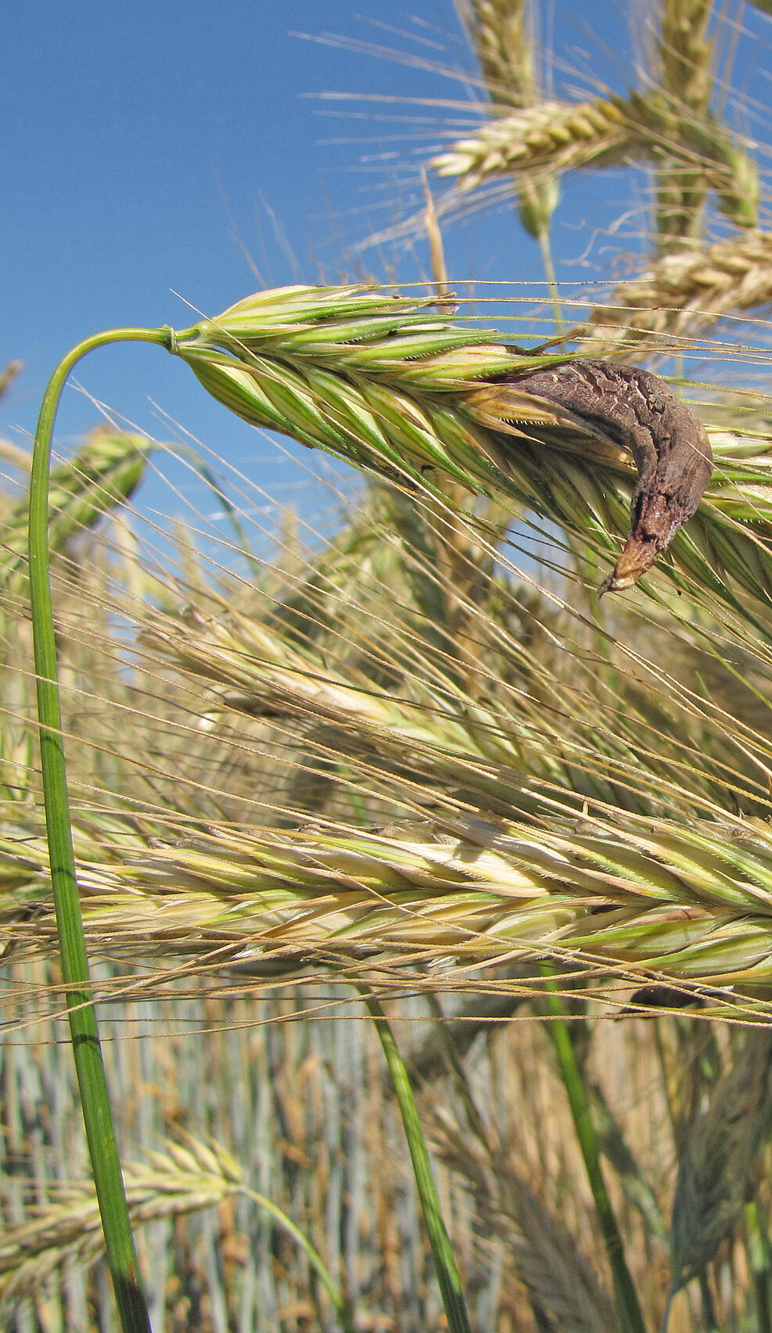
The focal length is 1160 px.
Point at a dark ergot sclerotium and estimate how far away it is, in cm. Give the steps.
Pixel: (635, 432)
Edge pixels: (565, 363), (686, 520)
Size in the image = √((686 - 565)² + (520 - 363)²) = 198 px
Actual size ≈ 1.7 cm
Distance from the camera = focal length · actual size / size in the image = 1160 · 1.7 / 198 = 10.0 cm
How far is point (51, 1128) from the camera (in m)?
0.209
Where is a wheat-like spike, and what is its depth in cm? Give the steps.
Pixel: (609, 147)
Edge pixels: (433, 158), (748, 155)
Size in the image = √((748 - 433)² + (158 - 155)²) = 315 px
Actual size ≈ 6.3 cm
Distance from the camera = focal length · actual size / size in the image = 1160 · 6.3 / 315 = 23.2 cm
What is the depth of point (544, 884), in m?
0.109
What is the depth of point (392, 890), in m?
0.110
